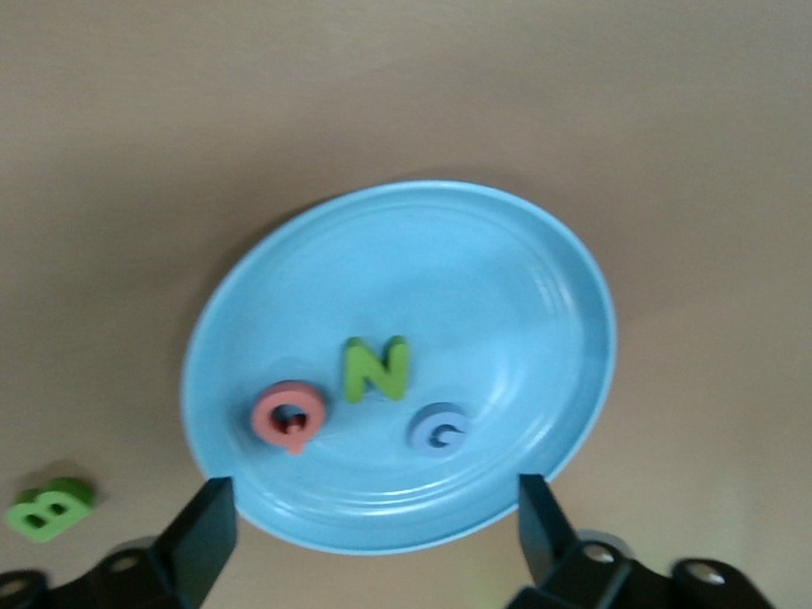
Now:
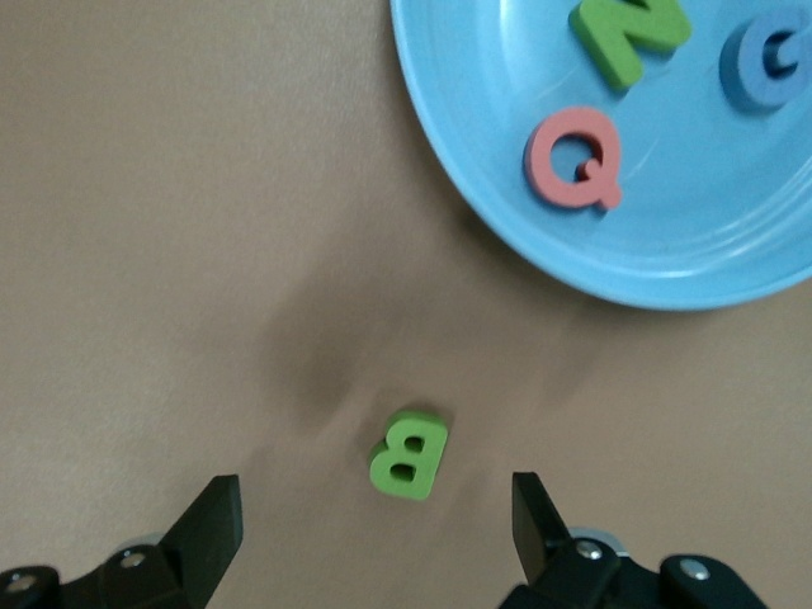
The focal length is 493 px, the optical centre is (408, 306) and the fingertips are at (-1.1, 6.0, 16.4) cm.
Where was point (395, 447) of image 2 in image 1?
[39, 504]
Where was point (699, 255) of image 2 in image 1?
[328, 501]
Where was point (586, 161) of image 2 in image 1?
[293, 424]
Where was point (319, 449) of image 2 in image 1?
out of view
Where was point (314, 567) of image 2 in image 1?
out of view
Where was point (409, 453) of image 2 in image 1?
[49, 512]
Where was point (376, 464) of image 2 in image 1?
[15, 509]
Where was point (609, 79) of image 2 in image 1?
[342, 389]
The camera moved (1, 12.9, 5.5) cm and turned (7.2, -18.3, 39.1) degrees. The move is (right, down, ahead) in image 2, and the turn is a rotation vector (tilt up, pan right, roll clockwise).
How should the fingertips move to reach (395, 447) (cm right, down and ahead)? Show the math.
Match in image 1: (39, 504)
Lens distortion: small
With the camera's turn undone = (39, 504) rotated by (-7.2, 18.3, -39.1) degrees = (420, 683)
Disparity in y = 683 - 447 = 236 px
Pixels from centre = 683 - 306 = 377 px
Depth = (focal length × move down - pixels from centre × move ahead) / disparity = (493 × 12.9 - 377 × 5.5) / 236 = (6359.7 - 2073.5) / 236 = 4286.2 / 236 = 18.2 cm
Right of the camera = (x - centre x) × depth / focal length = (395 - 408) × 18.2 / 493 = -0.5 cm
Down from the camera = (y - centre y) × depth / focal length = (447 - 306) × 18.2 / 493 = 5.2 cm
Offset = (right, down, depth) - fingertips = (-0.5, 5.2, 18.2) - (-1.1, 6.0, 16.4) = (0.6, -0.8, 1.8) cm
Would closing now pinch that exact spot? no
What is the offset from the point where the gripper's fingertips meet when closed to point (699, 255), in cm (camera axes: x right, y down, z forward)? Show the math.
Match in image 1: (328, 501)
Lens distortion: small
With the camera's turn undone = (328, 501) rotated by (-7.2, 18.3, -39.1) degrees = (654, 536)
Disparity in y = 536 - 255 = 281 px
Pixels from centre = 536 - 306 = 230 px
Depth = (focal length × move down - pixels from centre × move ahead) / disparity = (493 × 12.9 - 230 × 5.5) / 281 = (6359.7 - 1265) / 281 = 5094.7 / 281 = 18.1 cm
Right of the camera = (x - centre x) × depth / focal length = (699 - 408) × 18.1 / 493 = 10.7 cm
Down from the camera = (y - centre y) × depth / focal length = (255 - 306) × 18.1 / 493 = -1.9 cm
Offset = (right, down, depth) - fingertips = (10.7, -1.9, 18.1) - (-1.1, 6.0, 16.4) = (11.8, -7.9, 1.7) cm
Would closing now pinch that exact spot? no
